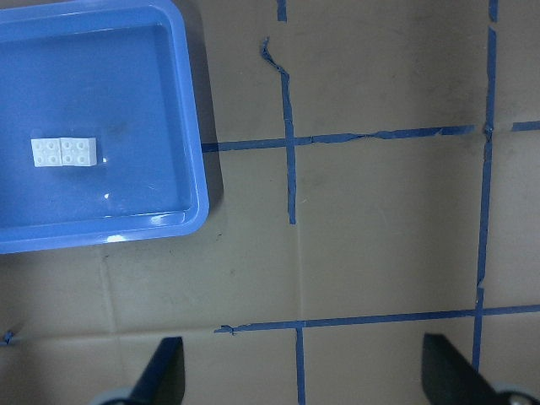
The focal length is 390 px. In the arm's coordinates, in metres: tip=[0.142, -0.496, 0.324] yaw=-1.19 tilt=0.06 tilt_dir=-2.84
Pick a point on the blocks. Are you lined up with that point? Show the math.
Blocks: pixel (63, 153)
Spot straight below the gripper: (283, 208)
Error right in the picture ~ -0.252 m
Error up in the picture ~ 0.073 m
Picture right, in the arm's axes = (cos(yaw), sin(yaw)) = (cos(-1.19), sin(-1.19)) = (0.372, -0.928)
Picture up, in the arm's axes = (-sin(yaw), cos(yaw)) = (0.928, 0.372)
Move = error right * picture right + error up * picture up = -0.252 * (0.372, -0.928) + 0.073 * (0.928, 0.372) = (-0.026, 0.261) m
Goal = tip + move = (0.142, -0.496) + (-0.026, 0.261) = (0.116, -0.235) m
Distance to move = sqrt((-0.026)**2 + 0.261**2) = 0.262 m
Lined up (within 0.02 m)? 0.262 >= 0.02, so no
